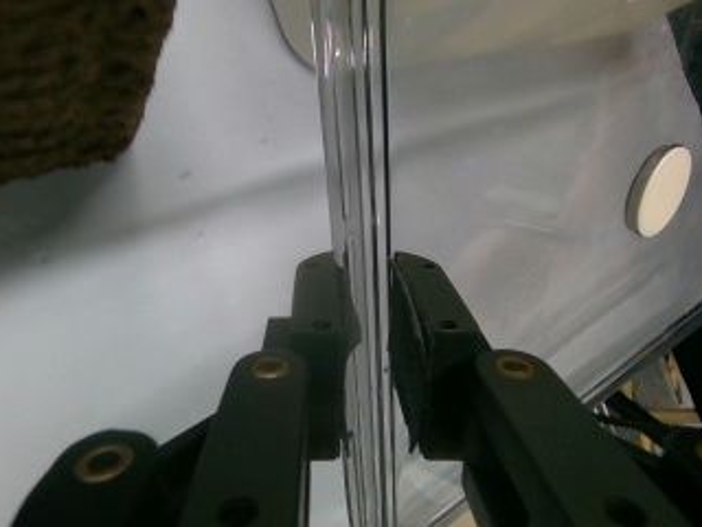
(1) Estimate the camera's range to the lid located at column 514, row 165.
(a) 15 centimeters (b) 8 centimeters (c) 25 centimeters
Solution: c
(2) How far does the camera sit from the spot at pixel column 220, row 216?
(a) 32 centimeters (b) 18 centimeters
Solution: b
(3) Report the depth value at the spot at pixel column 106, row 244.
(a) 10 centimeters (b) 15 centimeters
Solution: b
(4) Estimate how far from the lens the spot at pixel column 404, row 91 is.
(a) 66 centimeters (b) 37 centimeters (c) 21 centimeters
Solution: c
(5) What's the depth to the spot at pixel column 238, row 225?
(a) 36 centimeters (b) 18 centimeters (c) 147 centimeters (d) 73 centimeters
Solution: b
